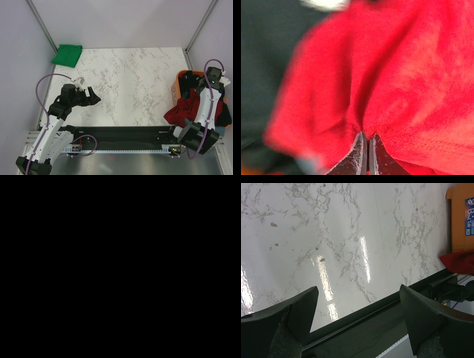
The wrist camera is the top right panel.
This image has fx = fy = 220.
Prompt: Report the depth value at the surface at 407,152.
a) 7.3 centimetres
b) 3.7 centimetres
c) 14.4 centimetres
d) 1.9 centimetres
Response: c

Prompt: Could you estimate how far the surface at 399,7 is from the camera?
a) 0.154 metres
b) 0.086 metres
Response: a

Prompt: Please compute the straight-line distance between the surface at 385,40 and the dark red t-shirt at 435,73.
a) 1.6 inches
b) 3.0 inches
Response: a

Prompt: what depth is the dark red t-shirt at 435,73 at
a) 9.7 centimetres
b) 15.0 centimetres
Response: b

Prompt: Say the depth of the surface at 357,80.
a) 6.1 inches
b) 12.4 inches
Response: a

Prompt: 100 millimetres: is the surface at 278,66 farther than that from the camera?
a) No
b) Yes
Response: b

